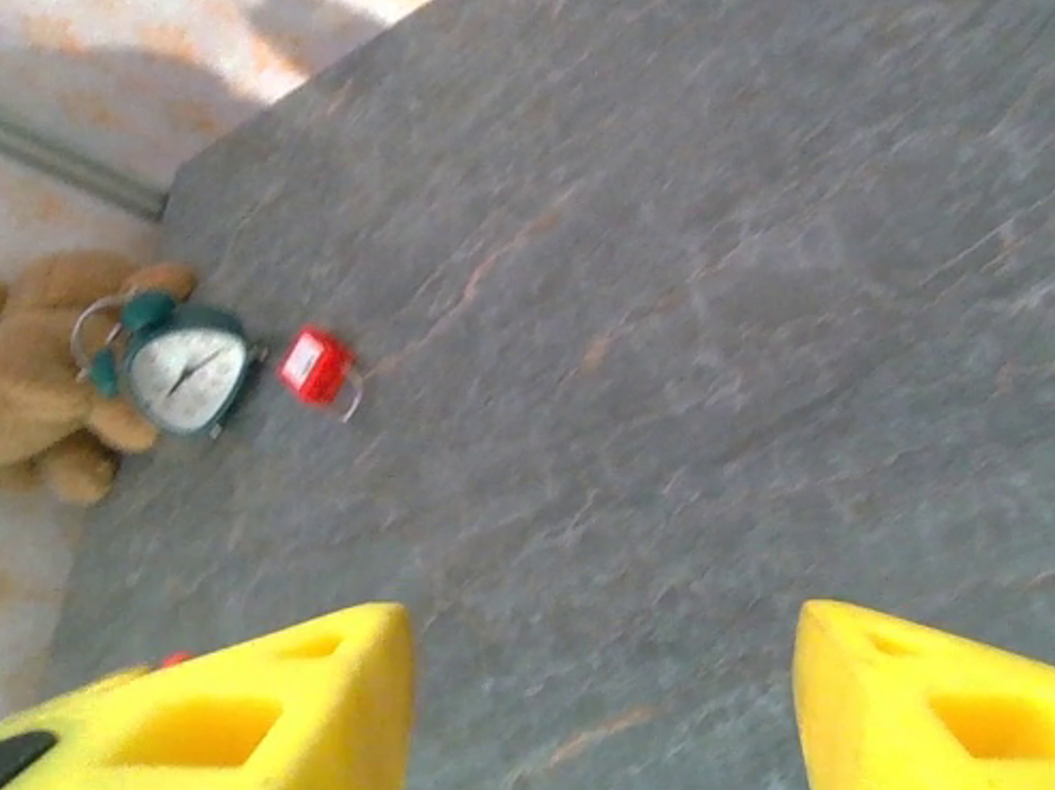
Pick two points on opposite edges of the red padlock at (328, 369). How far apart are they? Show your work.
Actual span ≈ 4.3 cm
Edges: (309, 403), (343, 344)
Span in the image = √((343 − 309)² + (403 − 344)²) = 68 px
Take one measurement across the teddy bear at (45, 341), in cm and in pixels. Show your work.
Actual span ≈ 20.8 cm
Edges: (11, 488), (67, 250)
Span in the image = √((67 − 11)² + (488 − 250)²) = 244 px
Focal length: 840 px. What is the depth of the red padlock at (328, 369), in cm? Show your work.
Distance from the camera = focal length × actual span / span in the image = 840 × 4.3 / 68 = 53.1 cm
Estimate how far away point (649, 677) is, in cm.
34.2
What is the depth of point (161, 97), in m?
0.766
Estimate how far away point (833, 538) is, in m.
0.317
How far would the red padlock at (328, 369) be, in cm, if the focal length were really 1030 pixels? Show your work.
Distance from the camera = focal length × actual span / span in the image = 1030 × 4.3 / 68 = 65.1 cm
